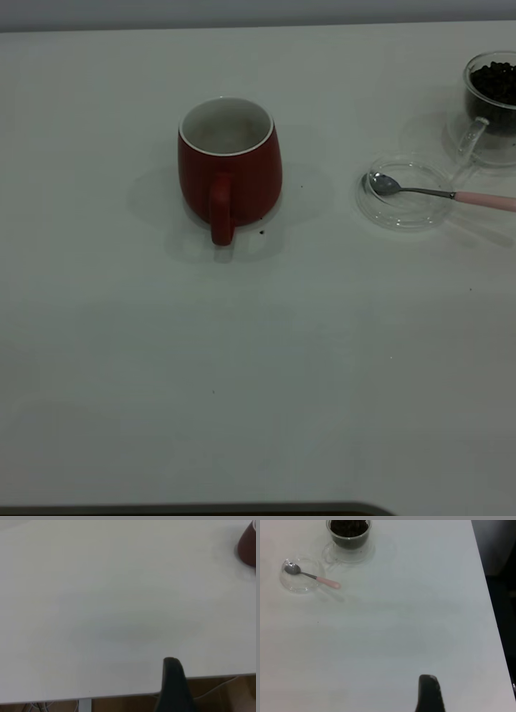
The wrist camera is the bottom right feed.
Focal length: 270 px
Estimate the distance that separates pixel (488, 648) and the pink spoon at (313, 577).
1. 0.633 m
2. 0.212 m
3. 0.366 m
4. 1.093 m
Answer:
3
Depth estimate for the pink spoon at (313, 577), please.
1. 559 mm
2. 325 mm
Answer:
1
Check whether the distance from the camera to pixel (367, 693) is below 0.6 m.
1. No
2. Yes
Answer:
2
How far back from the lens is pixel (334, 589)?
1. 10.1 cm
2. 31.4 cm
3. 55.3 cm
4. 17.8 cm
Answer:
3
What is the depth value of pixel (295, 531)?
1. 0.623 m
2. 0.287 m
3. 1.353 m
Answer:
1
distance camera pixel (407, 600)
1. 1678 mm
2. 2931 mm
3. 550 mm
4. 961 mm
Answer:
3
